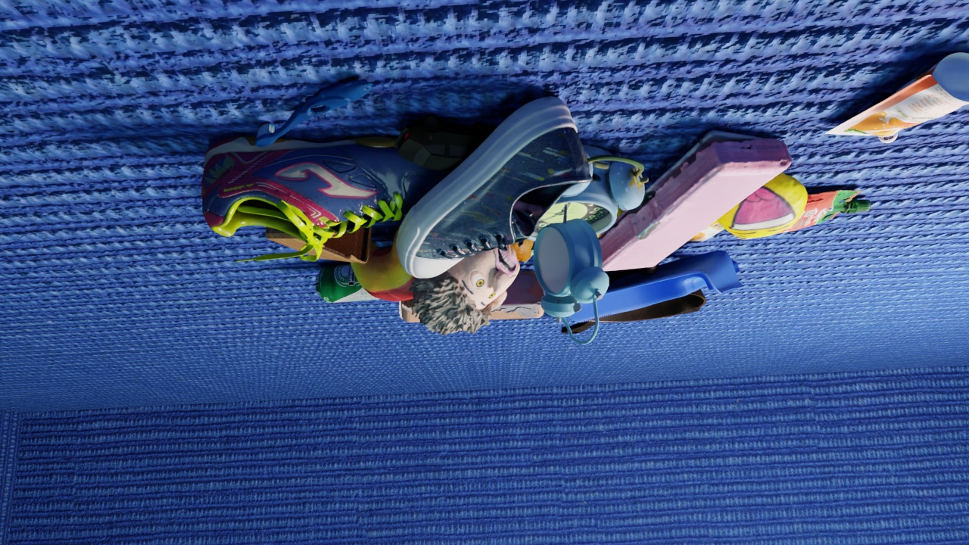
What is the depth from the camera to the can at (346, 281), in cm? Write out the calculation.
Edges: (319, 272), (377, 299)
True size across the view ~ 9.0 cm
Size in pixels = sqrt((377 - 319)**2 + (299 - 272)**2) = 64 px
Focal length ~ 690 px
Depth = focal length * true size / size in pixels = 690 * 9.0 / 64 = 97.0 cm
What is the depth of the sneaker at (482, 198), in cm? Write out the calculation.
Edges: (410, 275), (575, 124)
True size across the view ~ 19.7 cm
Size in pixels = sqrt((575 - 410)**2 + (275 - 124)**2) = 224 px
Depth = focal length * true size / size in pixels = 690 * 19.7 / 224 = 60.7 cm
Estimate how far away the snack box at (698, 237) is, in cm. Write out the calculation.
Edges: (622, 217), (723, 225)
True size across the view ~ 12.0 cm
Size in pixels = sqrt((723 - 622)**2 + (225 - 217)**2) = 101 px
Depth = focal length * true size / size in pixels = 690 * 12.0 / 101 = 82.0 cm
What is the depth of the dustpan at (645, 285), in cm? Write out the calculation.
Edges: (568, 318), (740, 281)
True size across the view ~ 24.6 cm
Size in pixels = sqrt((740 - 568)**2 + (318 - 281)**2) = 176 px
Depth = focal length * true size / size in pixels = 690 * 24.6 / 176 = 96.4 cm
